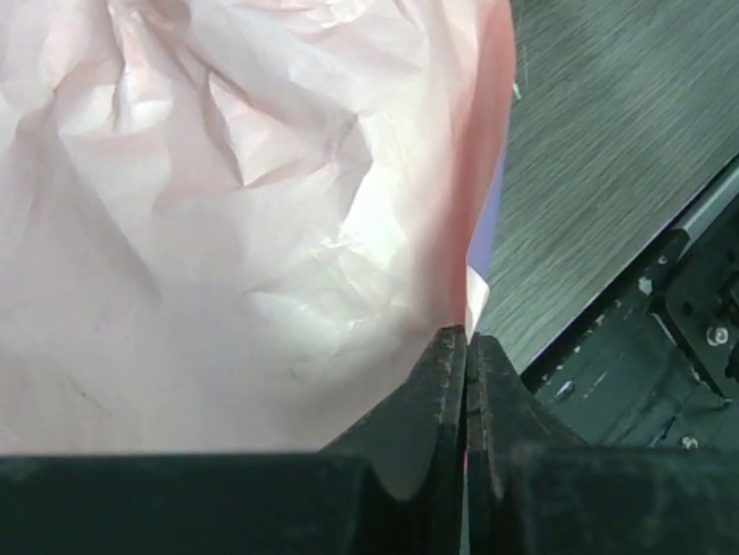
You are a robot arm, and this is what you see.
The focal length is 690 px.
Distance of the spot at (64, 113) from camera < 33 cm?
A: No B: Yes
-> B: Yes
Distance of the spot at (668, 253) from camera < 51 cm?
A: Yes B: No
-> A: Yes
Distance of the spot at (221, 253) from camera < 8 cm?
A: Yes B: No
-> B: No
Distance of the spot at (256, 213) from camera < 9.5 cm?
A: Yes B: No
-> B: No
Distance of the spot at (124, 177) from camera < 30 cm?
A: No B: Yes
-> B: Yes
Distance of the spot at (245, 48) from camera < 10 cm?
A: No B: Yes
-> A: No
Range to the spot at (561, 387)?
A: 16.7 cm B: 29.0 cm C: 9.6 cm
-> B: 29.0 cm
